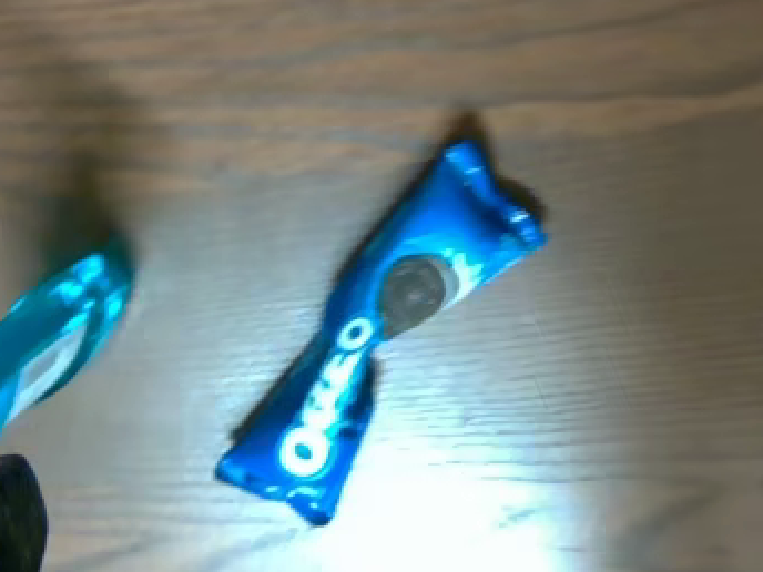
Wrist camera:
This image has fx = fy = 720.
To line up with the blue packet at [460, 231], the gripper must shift right.
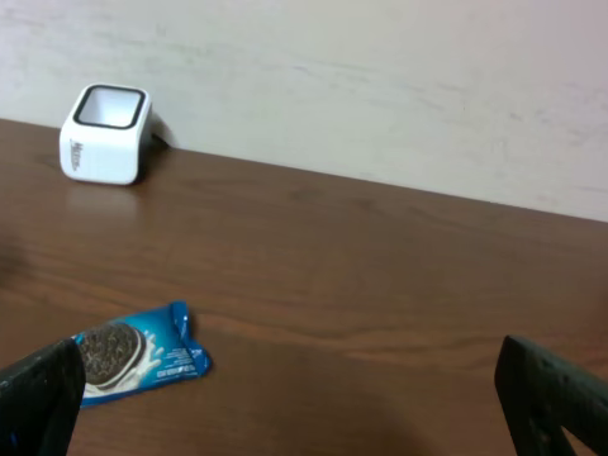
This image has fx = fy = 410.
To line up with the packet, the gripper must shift left.
